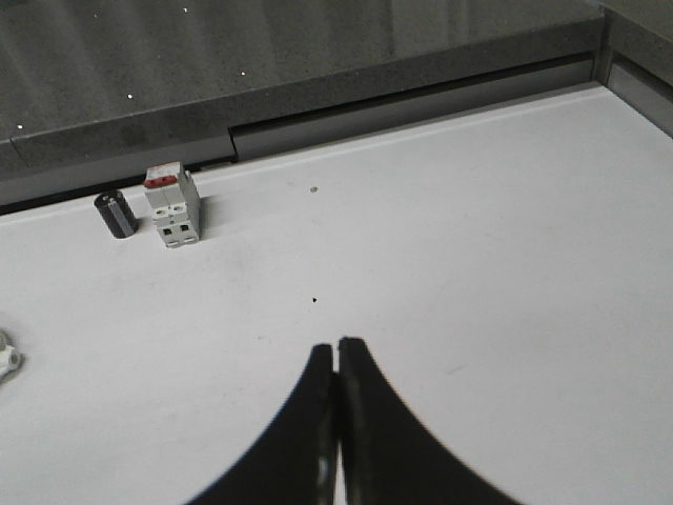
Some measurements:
From the viewpoint of this photo, point [151, 487] is 35.4 cm away.
In camera coordinates, point [603, 462] has a depth of 31.9 cm.
The distance of point [603, 462] from point [243, 478] is about 32.6 cm.
The estimated depth of point [243, 478] from the camera is 6.6 cm.
Along the camera's viewing axis, point [424, 182] is 56.1 cm out.
The straight-line distance between point [506, 143] and point [593, 459] is 36.5 cm.
The 3D distance between point [308, 368] and point [424, 182] comes to 48.4 cm.
From the camera's viewpoint, the farther of point [308, 368] and point [593, 459] is point [593, 459].
